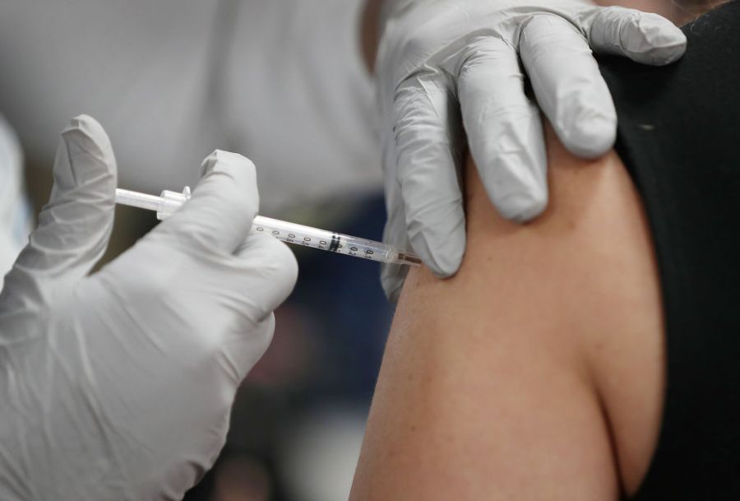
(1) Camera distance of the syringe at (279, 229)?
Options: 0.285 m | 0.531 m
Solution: 0.285 m
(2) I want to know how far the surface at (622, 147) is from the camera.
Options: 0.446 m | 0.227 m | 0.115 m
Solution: 0.227 m
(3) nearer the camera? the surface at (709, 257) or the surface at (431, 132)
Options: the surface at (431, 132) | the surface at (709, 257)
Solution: the surface at (709, 257)
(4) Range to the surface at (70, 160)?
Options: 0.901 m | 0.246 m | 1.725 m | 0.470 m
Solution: 0.246 m
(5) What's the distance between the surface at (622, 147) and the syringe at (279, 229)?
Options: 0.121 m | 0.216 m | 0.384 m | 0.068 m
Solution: 0.121 m
